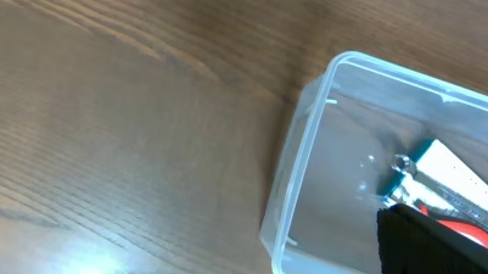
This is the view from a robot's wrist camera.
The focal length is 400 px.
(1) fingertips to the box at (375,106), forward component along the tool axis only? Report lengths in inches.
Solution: 10.9 inches
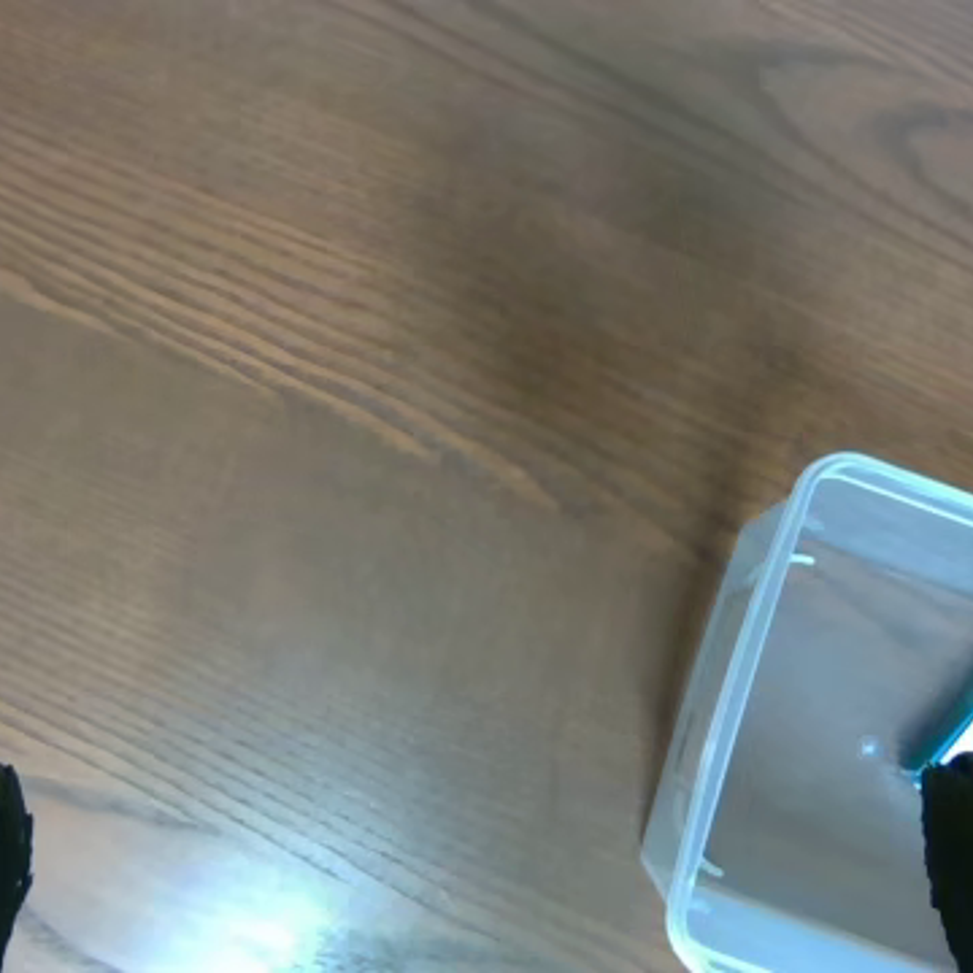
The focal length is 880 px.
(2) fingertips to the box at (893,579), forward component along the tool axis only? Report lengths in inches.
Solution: 10.8 inches
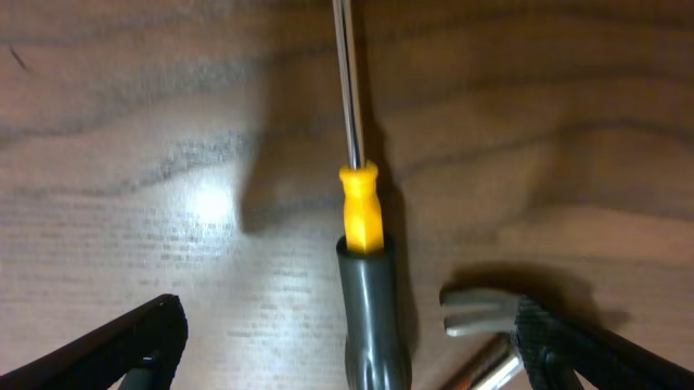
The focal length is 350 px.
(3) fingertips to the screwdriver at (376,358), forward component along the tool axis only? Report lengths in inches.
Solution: 0.4 inches
